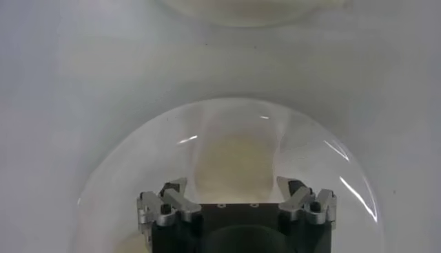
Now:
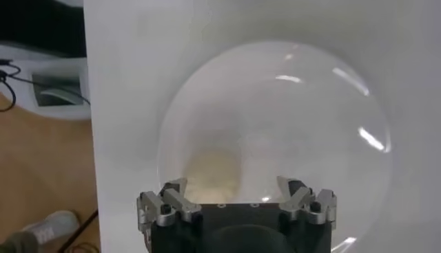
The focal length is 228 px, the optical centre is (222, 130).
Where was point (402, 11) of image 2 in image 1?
[404, 71]
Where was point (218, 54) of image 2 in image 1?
[170, 103]
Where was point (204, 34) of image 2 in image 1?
[155, 75]
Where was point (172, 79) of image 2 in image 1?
[106, 131]
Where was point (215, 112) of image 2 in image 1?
[158, 182]
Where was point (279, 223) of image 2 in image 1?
on the gripper
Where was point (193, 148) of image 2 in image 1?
[126, 228]
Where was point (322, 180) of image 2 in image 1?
out of view
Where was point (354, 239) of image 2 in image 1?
out of view
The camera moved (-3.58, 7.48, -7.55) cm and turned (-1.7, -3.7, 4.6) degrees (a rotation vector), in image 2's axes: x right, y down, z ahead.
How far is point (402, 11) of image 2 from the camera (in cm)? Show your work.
In image 1: (404, 71)
Lens distortion: small
Without the rotation = (404, 71) rotated by (1.7, 3.7, -4.6) degrees = (425, 44)
Parallax in y = 44 - 11 = 33 px
Pixels from centre = 44 - 130 = -86 px
Depth = (focal length * move down - pixels from centre * move ahead) / parallax = (228 * 7.48 - (-86) * (-7.55)) / 33 = (1705.44 - 649.3) / 33 = 1056.14 / 33 = 32.0 cm
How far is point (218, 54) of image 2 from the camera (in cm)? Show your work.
In image 1: (170, 103)
Lens distortion: small
Without the rotation = (170, 103) rotated by (1.7, 3.7, -4.6) degrees = (183, 100)
Parallax in y = 100 - 54 = 46 px
Pixels from centre = 100 - 130 = -30 px
Depth = (focal length * move down - pixels from centre * move ahead) / parallax = (228 * 7.48 - (-30) * (-7.55)) / 46 = (1705.44 - 226.5) / 46 = 1478.94 / 46 = 32.2 cm
